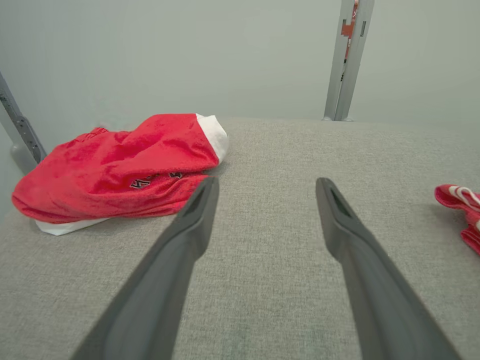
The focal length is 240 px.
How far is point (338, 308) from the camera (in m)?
0.170
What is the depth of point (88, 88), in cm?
71.0
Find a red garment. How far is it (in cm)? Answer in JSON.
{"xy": [127, 174], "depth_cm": 21.9}
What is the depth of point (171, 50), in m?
0.653
